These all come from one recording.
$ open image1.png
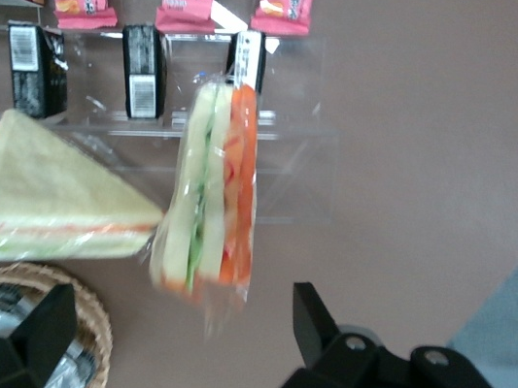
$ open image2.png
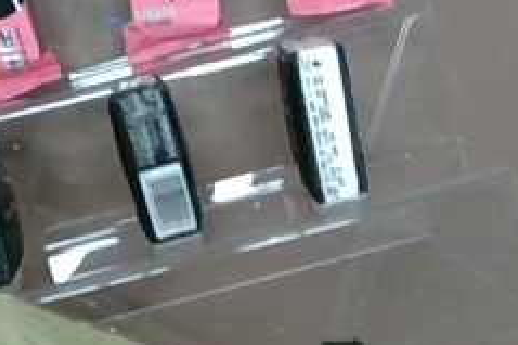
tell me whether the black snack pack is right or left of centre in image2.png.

left

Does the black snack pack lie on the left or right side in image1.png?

left

